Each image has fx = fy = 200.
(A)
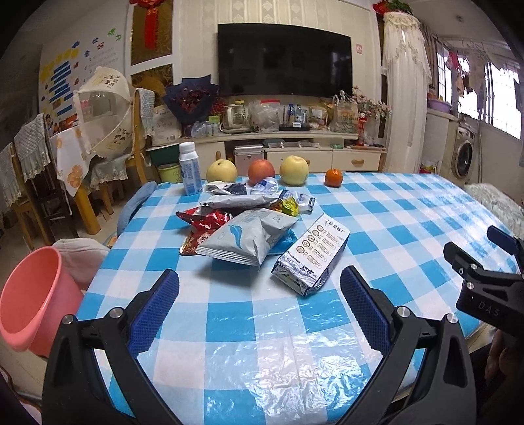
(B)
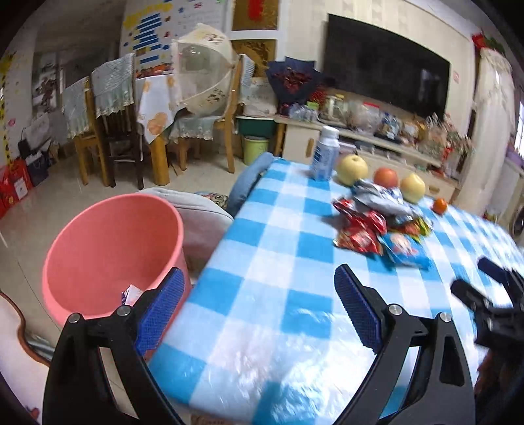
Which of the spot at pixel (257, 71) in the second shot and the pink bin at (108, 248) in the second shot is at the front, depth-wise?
The pink bin at (108, 248) in the second shot.

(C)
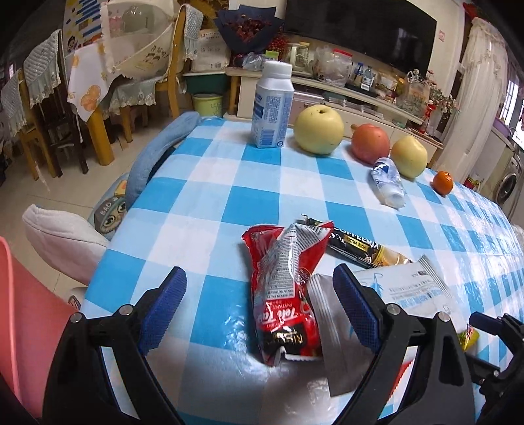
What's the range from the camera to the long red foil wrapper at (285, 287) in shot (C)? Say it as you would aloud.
Eleven centimetres.

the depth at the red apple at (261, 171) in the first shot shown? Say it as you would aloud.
Fifty-one centimetres.

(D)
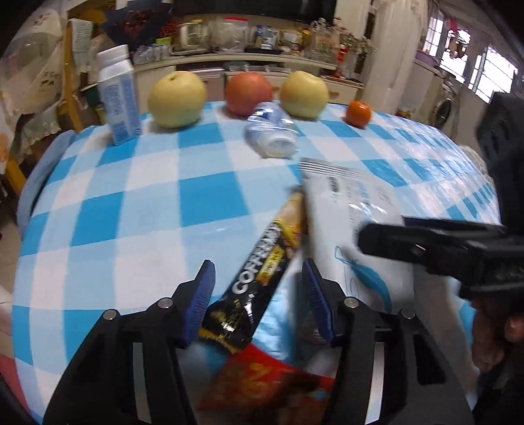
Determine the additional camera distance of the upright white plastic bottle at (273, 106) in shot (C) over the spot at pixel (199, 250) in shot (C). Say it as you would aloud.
Eight centimetres.

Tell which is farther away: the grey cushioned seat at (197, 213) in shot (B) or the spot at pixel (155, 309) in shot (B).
The grey cushioned seat at (197, 213) in shot (B).

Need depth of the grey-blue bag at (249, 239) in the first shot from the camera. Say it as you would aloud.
Twenty-four centimetres.

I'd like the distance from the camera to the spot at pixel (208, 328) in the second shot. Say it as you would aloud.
Eighteen centimetres.

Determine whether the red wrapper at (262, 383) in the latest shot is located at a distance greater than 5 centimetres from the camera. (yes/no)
Yes.

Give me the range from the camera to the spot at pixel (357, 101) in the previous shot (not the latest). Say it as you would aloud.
One hundred twelve centimetres.

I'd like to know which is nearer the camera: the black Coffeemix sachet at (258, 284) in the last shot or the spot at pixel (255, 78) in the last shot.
The black Coffeemix sachet at (258, 284) in the last shot.

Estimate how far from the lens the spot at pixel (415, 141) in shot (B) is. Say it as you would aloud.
One hundred twenty-five centimetres.

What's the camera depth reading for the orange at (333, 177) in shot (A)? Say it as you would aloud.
Fifty-one centimetres.

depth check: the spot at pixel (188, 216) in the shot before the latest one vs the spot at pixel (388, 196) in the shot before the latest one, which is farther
The spot at pixel (388, 196) in the shot before the latest one.

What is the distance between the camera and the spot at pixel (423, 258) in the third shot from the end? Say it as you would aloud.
Twenty-four centimetres.

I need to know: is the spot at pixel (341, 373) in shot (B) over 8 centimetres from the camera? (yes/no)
Yes.

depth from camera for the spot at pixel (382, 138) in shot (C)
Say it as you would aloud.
Twenty-eight centimetres.

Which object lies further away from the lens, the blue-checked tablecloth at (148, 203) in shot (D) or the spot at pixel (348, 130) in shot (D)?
The spot at pixel (348, 130) in shot (D).

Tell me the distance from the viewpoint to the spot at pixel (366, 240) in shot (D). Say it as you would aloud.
Ten centimetres.

